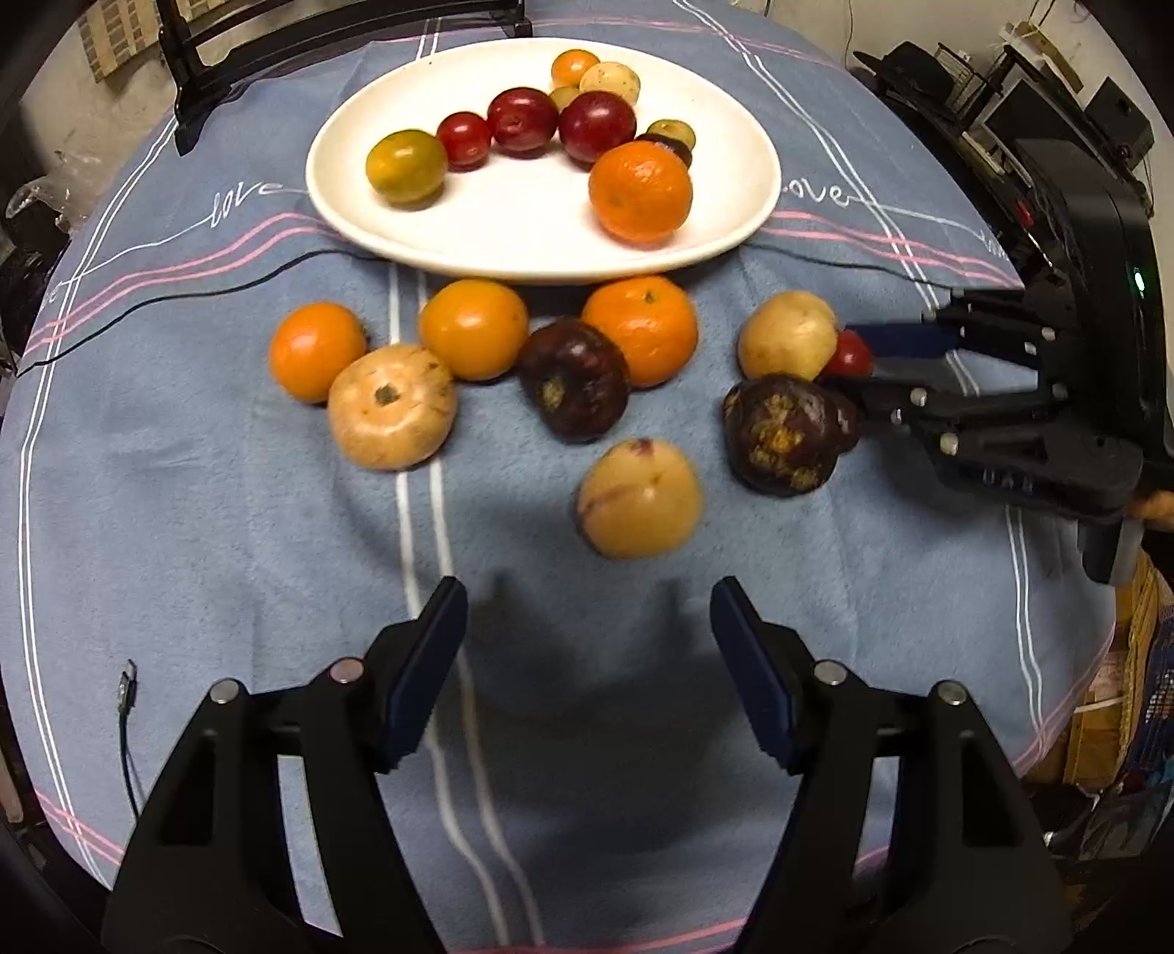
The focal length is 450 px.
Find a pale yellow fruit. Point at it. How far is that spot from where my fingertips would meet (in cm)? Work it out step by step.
Where the fingertips would meet: at (585, 582), depth ~ 13.1 cm
Pale yellow fruit: at (638, 497), depth ~ 13.4 cm
Forward = object depth - fingertip depth = 13.4 - 13.1 = 0.3 cm
Right of the fingertips ~ 1.6 cm
Down from the fingertips ~ -2.5 cm
Distance = sqrt(forward**2 + right**2 + down**2) = sqrt(0.3**2 + 1.6**2 + (-2.5)**2) = 3.0 cm
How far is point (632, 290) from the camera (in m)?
0.153
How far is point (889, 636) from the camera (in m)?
0.152
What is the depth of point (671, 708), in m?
0.137
